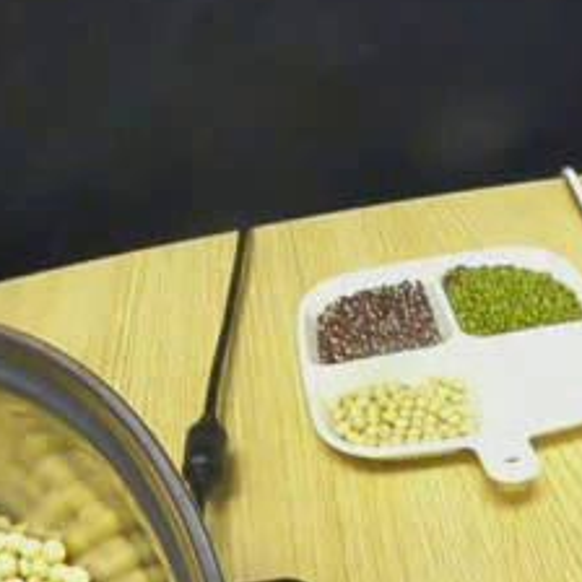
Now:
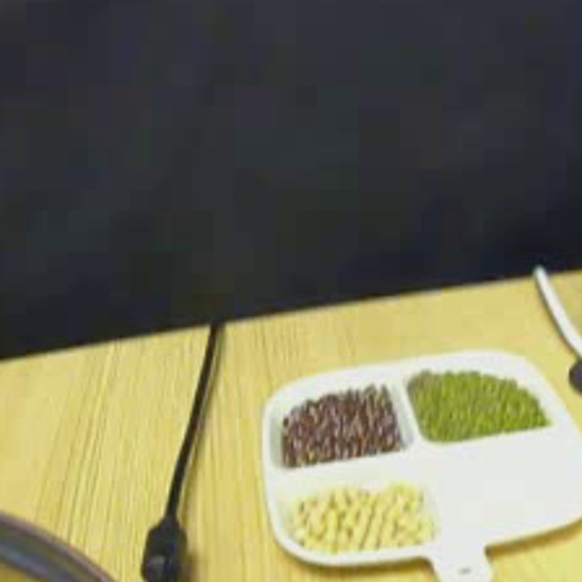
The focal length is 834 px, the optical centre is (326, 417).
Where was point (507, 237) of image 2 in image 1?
[534, 142]
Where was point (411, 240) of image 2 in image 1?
[439, 146]
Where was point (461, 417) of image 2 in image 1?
[498, 310]
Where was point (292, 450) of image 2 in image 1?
[328, 346]
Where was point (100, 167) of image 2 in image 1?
[121, 81]
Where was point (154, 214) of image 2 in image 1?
[178, 126]
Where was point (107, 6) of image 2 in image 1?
out of view
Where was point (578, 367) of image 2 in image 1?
out of view
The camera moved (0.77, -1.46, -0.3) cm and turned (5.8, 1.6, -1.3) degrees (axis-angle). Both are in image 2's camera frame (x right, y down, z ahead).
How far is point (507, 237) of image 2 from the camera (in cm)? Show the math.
Same point in image 1: (534, 142)
Lens distortion: too large to triangulate
Depth ≈ 62.2 cm
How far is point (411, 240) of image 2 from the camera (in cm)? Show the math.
Same point in image 1: (439, 146)
Lens distortion: too large to triangulate
Depth ≈ 62.0 cm
